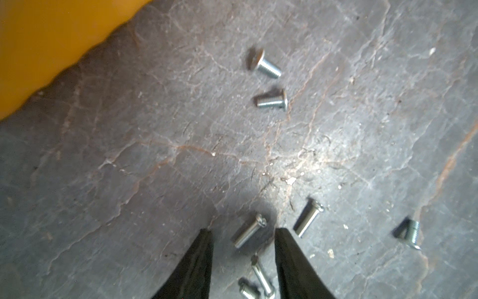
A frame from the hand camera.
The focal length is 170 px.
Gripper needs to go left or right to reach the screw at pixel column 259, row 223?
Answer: Right
